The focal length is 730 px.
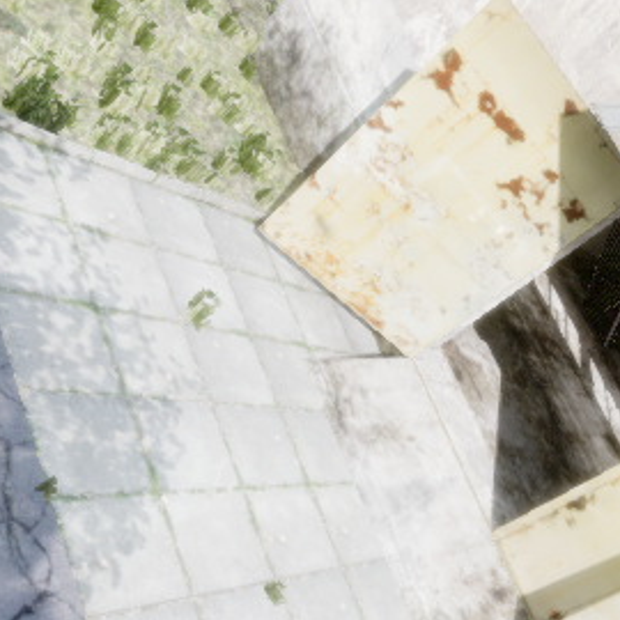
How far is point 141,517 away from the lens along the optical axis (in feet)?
20.7

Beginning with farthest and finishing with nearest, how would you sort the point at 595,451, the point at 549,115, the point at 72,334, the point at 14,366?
1. the point at 595,451
2. the point at 549,115
3. the point at 72,334
4. the point at 14,366

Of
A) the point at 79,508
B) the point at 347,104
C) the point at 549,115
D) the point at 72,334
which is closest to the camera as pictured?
the point at 79,508

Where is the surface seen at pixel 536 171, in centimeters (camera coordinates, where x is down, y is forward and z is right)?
(-158, 885, 270)

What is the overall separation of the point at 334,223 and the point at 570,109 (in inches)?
120

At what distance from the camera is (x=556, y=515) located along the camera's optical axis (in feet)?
28.7

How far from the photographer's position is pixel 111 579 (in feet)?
18.9

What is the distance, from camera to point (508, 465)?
1096 centimetres

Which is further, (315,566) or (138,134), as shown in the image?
(138,134)

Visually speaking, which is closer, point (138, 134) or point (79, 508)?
point (79, 508)

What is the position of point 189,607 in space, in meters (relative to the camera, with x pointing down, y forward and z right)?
(2.52, 6.04, -1.01)

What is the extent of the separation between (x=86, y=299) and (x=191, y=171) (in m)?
3.03

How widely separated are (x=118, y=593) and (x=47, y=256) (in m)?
3.36

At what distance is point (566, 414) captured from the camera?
46.5 feet

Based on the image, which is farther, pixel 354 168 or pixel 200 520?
pixel 354 168

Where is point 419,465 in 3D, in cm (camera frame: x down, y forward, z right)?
(206, 944, 145)

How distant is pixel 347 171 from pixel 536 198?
89.8 inches

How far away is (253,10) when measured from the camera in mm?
15428

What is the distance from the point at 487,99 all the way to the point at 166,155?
3980 millimetres

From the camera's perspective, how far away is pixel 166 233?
912 cm

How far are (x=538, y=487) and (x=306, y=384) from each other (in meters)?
4.66

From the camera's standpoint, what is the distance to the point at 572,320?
60.8ft

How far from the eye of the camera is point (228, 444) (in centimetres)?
761
